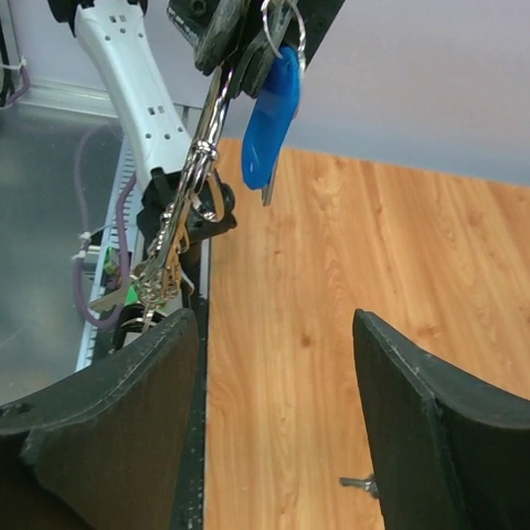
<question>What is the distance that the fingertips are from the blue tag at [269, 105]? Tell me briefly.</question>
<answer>The Euclidean distance from the gripper fingertips to the blue tag at [269, 105] is 6.4 centimetres.</answer>
